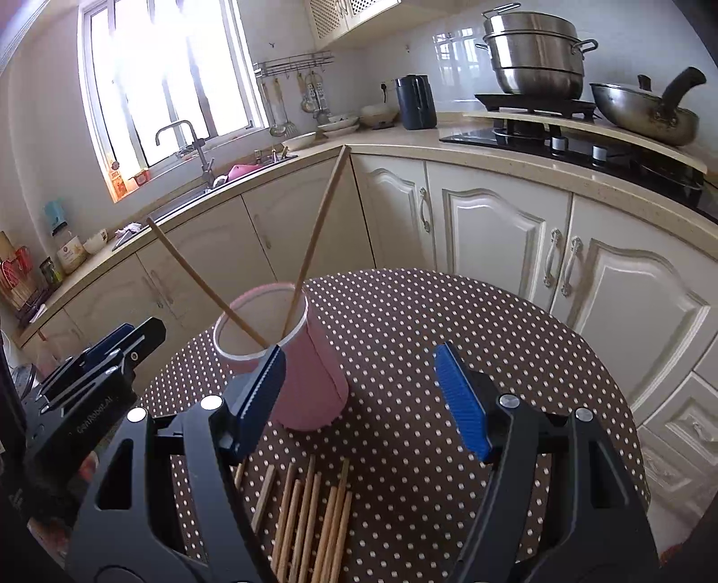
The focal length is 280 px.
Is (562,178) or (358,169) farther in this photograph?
(358,169)

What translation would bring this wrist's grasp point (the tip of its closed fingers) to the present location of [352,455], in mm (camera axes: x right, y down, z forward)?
(-9, 113, 64)

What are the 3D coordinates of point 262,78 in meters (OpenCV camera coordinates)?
(-0.525, -1.052, 1.120)

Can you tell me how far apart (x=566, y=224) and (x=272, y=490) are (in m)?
0.605

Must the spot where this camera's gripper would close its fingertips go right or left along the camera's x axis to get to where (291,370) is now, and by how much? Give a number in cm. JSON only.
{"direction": "left", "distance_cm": 4.9}

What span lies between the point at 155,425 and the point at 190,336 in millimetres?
1067

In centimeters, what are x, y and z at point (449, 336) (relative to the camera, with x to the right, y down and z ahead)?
(9.2, 6.3, 27.5)

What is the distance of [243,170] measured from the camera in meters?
1.031

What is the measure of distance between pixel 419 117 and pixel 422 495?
44.23 inches

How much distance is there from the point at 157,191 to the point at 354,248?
3.489 ft

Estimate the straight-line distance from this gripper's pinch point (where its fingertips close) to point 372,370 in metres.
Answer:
0.147

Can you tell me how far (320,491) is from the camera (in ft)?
0.555

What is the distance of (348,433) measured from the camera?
0.211 meters

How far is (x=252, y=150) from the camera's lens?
1.260m

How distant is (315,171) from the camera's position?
953mm

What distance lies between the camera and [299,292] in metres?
0.208

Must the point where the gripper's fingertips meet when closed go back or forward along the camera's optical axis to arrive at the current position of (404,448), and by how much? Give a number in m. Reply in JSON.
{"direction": "forward", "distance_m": 0.061}

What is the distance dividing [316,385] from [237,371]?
60mm

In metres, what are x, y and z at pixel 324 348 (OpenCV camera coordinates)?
(-0.027, 0.054, 0.200)

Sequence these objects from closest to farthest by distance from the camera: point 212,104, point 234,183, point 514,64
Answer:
1. point 514,64
2. point 234,183
3. point 212,104

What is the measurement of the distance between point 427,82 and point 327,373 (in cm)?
110.3

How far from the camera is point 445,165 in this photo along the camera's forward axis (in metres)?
0.632

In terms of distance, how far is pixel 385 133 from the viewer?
1.020 metres

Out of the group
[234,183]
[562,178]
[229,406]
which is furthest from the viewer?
[234,183]

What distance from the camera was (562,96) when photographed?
438 millimetres

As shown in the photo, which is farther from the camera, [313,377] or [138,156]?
[138,156]
